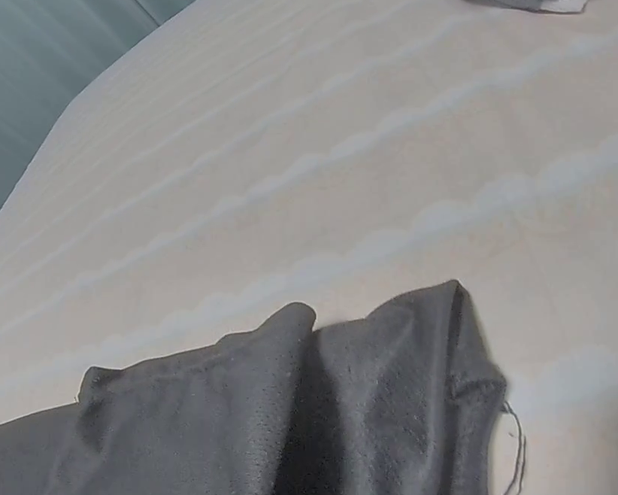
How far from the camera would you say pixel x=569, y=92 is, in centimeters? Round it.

Depth: 17 centimeters.

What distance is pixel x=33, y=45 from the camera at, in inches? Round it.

Around 53 inches.

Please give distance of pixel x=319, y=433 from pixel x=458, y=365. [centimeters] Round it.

Approximately 5 centimeters.

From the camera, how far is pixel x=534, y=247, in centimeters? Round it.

The camera is 13 centimeters from pixel x=534, y=247.

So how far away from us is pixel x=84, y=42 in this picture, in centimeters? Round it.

About 138 centimeters from the camera.

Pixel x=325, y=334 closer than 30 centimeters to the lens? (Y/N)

Y

